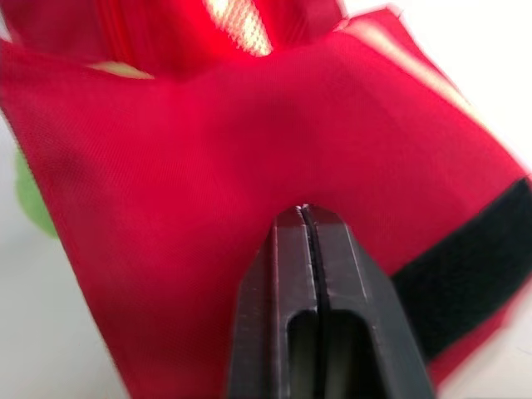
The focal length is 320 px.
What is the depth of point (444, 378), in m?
0.089
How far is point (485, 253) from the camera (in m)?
0.095
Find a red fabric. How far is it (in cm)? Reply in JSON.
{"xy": [165, 176], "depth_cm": 10.3}
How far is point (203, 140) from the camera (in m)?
0.113
